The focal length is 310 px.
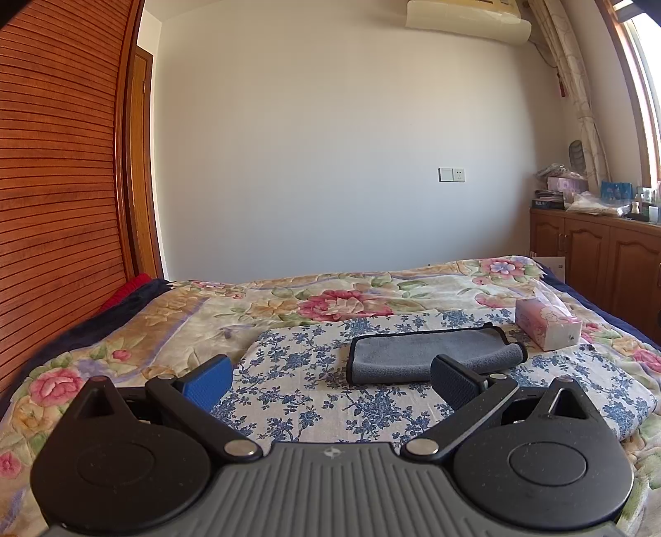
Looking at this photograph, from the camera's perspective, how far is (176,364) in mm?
551

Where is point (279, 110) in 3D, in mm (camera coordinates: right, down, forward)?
(-319, -1042, 1595)

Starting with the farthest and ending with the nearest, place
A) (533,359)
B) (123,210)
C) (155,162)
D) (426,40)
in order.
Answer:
(155,162) > (426,40) > (123,210) > (533,359)

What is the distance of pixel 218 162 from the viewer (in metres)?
1.682

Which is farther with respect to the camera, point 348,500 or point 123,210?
point 123,210

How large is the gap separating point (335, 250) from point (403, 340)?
1305 mm

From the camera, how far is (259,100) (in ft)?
5.173

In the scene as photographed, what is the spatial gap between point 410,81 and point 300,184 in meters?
0.945

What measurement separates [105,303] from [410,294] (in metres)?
0.925

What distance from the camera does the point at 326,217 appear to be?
1767 mm

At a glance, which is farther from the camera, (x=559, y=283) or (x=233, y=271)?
(x=233, y=271)

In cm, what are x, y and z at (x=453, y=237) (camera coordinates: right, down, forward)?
(73.0, -29.8, 176.8)

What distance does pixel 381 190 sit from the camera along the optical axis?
1.715 meters

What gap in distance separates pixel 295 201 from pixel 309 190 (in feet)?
0.344

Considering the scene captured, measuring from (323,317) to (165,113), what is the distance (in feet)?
5.965

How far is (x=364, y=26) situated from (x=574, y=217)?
5.527 feet

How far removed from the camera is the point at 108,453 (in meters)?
0.047

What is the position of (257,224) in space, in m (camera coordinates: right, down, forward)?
(-0.454, -0.367, 1.787)

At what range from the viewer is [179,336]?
65.2 centimetres

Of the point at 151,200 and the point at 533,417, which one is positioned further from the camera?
the point at 151,200

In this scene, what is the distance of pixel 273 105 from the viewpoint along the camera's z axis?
5.205 ft

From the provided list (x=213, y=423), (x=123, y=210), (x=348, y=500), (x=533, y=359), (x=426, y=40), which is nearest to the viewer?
(x=348, y=500)

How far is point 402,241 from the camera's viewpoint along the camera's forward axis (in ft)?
5.873
